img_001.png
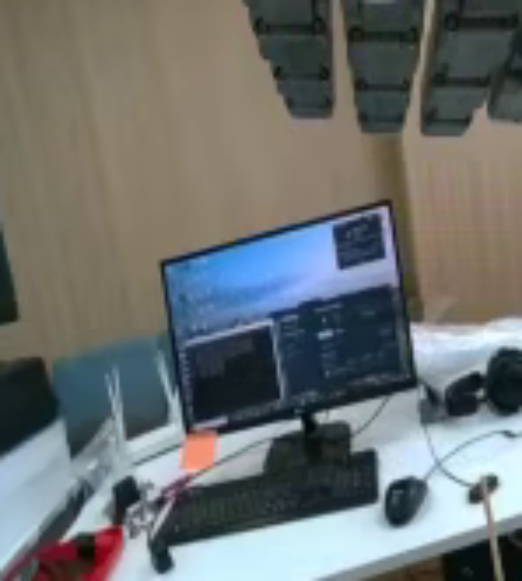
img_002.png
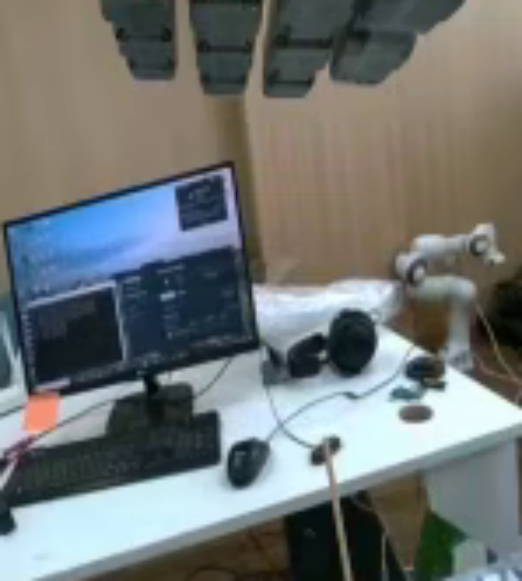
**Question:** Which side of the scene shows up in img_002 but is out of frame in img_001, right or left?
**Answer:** right

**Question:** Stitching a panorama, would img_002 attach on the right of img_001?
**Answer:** yes

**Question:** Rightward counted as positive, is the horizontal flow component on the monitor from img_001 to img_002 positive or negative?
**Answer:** negative

